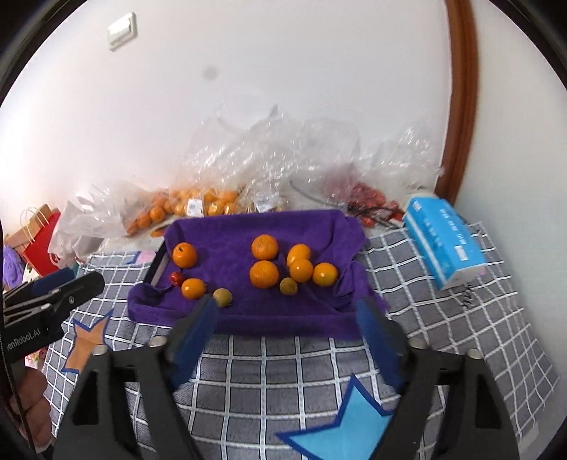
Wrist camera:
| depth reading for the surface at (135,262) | 37.0cm |
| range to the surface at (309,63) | 33.2cm |
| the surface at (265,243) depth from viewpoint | 33.0cm |
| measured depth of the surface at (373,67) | 32.7cm |
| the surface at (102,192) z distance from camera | 31.2cm |
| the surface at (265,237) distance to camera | 33.8cm |
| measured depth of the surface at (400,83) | 34.4cm |
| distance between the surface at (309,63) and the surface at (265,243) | 37.3cm |
